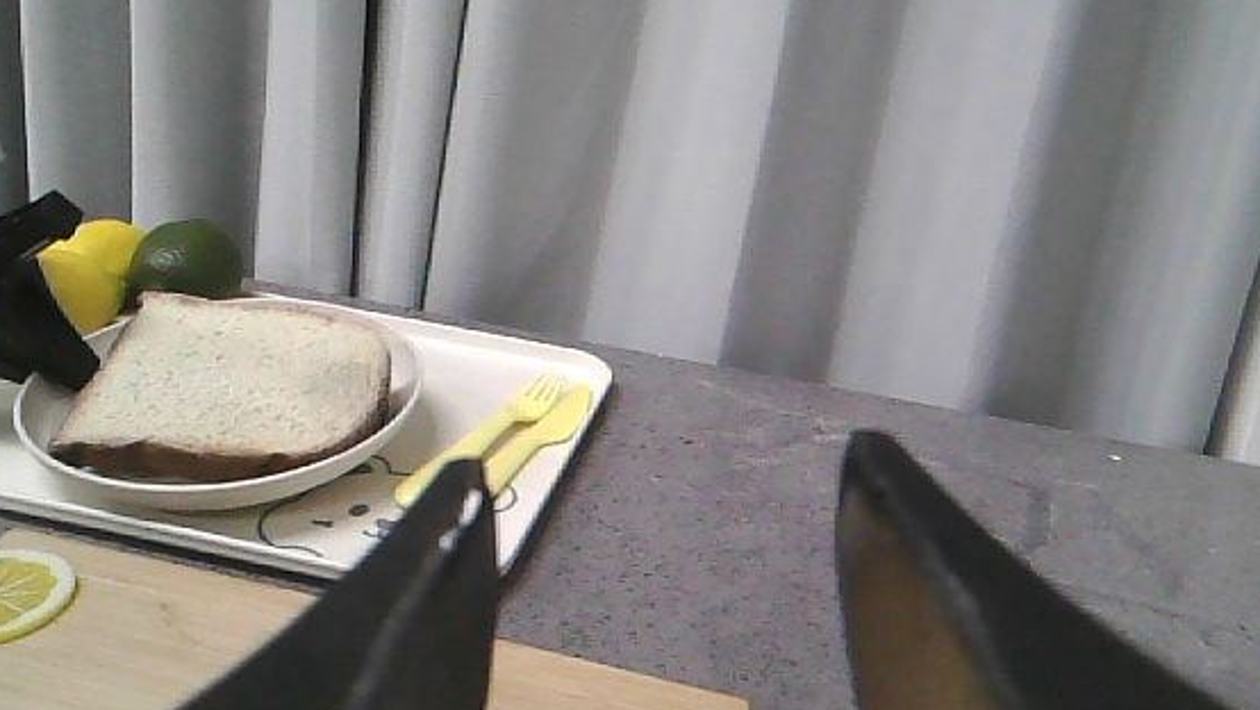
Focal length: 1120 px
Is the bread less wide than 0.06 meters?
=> Nope
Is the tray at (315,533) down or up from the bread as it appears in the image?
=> Down
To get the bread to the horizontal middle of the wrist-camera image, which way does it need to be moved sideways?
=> Right
